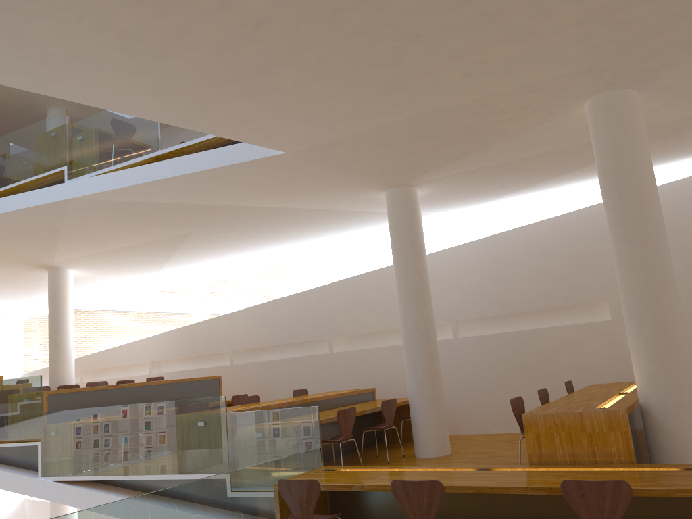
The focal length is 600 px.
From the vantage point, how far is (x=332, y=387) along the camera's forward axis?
32.5 feet

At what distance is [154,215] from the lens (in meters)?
8.34

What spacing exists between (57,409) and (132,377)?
4.91m

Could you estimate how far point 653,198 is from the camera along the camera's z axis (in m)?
4.85

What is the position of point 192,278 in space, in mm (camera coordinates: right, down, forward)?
(-3074, 385, 11981)

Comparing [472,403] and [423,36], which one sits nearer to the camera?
[423,36]

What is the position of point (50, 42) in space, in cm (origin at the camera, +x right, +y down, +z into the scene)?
(-169, -125, 343)

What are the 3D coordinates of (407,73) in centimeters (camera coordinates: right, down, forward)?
(45, -138, 446)

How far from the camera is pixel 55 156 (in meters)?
7.84

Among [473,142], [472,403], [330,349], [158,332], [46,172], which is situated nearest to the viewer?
[473,142]

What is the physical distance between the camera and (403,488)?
4016 millimetres

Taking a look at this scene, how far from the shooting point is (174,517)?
4.20 m

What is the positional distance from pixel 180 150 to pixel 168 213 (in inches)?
63.6

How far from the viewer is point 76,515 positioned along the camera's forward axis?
365 cm

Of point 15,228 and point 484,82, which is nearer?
point 484,82

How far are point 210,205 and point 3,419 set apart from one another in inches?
150

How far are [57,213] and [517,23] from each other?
21.7 feet

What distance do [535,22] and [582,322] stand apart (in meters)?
5.35

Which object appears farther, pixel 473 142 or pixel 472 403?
pixel 472 403

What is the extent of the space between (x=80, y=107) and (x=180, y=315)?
14.8 feet

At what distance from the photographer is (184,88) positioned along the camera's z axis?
4.29 meters

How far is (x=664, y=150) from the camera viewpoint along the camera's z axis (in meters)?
6.92

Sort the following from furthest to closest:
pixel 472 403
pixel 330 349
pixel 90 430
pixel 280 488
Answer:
pixel 330 349 → pixel 472 403 → pixel 90 430 → pixel 280 488
